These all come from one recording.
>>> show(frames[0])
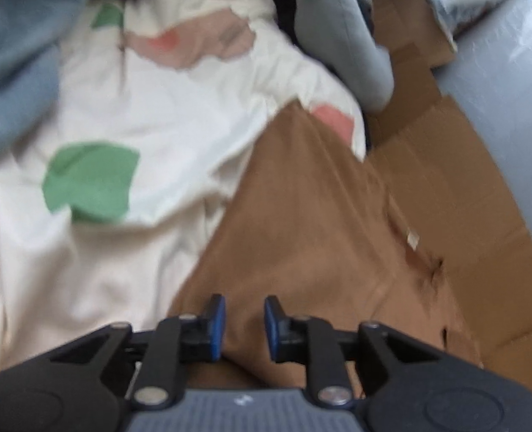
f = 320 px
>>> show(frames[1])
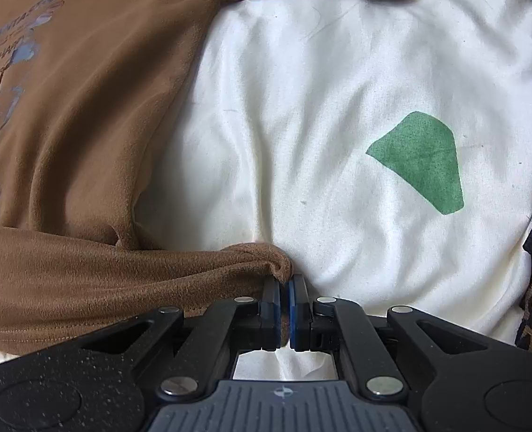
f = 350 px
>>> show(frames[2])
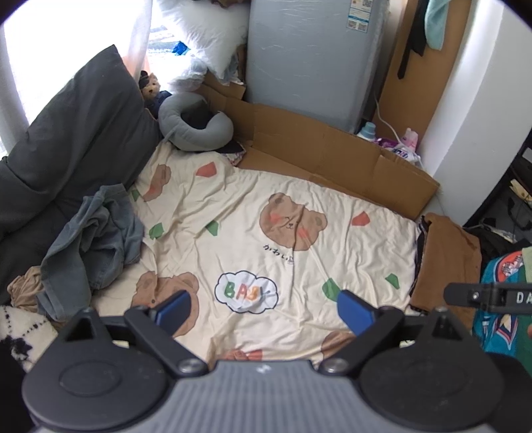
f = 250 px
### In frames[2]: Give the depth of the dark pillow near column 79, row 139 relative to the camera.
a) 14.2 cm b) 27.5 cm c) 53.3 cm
c

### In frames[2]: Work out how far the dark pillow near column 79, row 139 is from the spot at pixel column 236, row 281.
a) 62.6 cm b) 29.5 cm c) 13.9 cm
a

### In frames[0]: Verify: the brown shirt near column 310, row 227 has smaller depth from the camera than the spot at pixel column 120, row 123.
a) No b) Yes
a

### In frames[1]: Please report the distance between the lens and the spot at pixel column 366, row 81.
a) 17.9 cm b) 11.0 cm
a

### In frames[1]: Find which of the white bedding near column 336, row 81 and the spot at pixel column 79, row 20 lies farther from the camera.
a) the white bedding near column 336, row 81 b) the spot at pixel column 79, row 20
b

